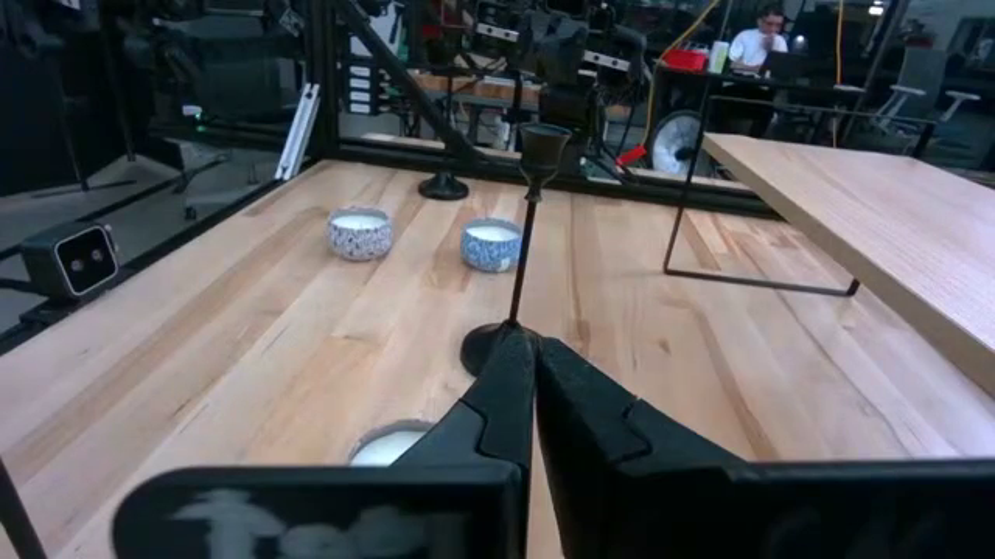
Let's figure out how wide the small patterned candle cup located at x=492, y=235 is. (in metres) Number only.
0.056
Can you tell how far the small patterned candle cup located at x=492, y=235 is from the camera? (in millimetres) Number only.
496
